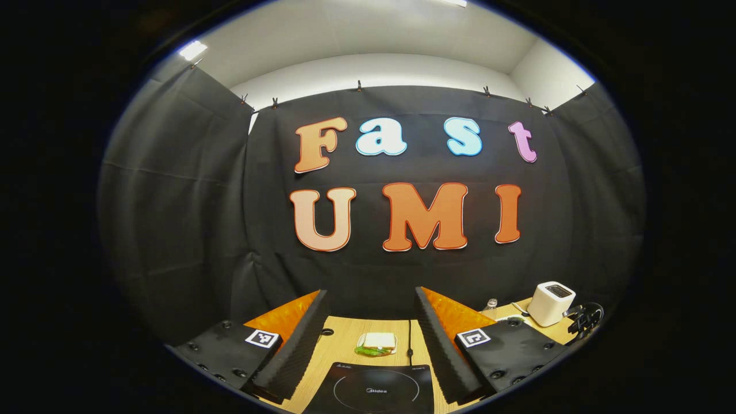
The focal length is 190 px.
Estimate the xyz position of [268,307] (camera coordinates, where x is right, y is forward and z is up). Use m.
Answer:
(-0.514, 0.722, -0.593)

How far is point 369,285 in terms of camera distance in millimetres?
704

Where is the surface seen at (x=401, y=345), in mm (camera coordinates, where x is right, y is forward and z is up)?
(120, 464, -553)

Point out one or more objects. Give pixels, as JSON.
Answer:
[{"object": "white toaster", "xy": [551, 303]}, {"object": "cable", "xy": [410, 339]}, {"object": "cooktop", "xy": [371, 391]}]

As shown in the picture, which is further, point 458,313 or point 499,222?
point 499,222

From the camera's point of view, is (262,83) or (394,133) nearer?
(394,133)

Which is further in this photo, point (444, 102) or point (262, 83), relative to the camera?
point (262, 83)

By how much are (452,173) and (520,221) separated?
397 mm

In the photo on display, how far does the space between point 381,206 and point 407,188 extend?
129mm

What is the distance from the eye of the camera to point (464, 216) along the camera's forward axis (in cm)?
63.9

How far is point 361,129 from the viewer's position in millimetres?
733

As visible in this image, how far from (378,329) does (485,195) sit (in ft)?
2.46

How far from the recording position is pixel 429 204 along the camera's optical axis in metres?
0.67

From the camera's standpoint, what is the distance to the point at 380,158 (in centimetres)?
71.0

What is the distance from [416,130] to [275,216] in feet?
2.54

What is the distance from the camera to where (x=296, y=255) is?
30.40 inches

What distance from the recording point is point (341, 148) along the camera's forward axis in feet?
2.44

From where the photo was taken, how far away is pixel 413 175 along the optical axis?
68.3cm
